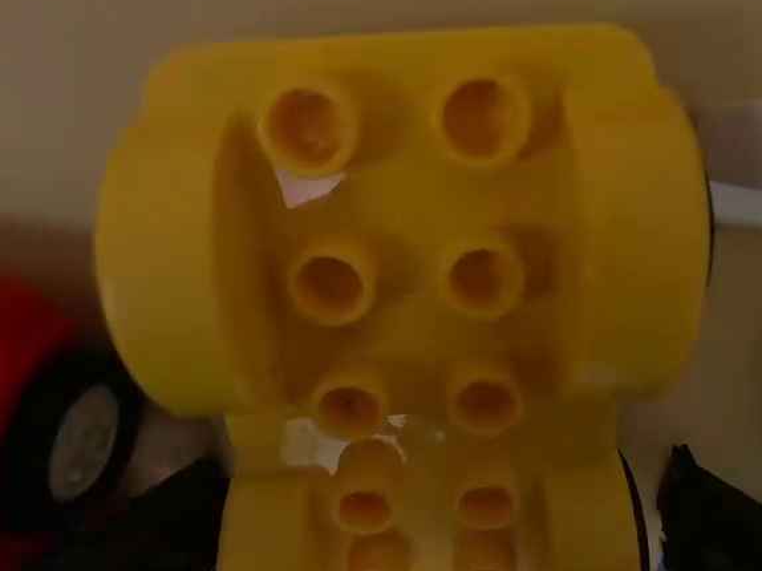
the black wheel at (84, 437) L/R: left
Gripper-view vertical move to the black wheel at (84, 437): up
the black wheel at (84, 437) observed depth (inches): 3.1
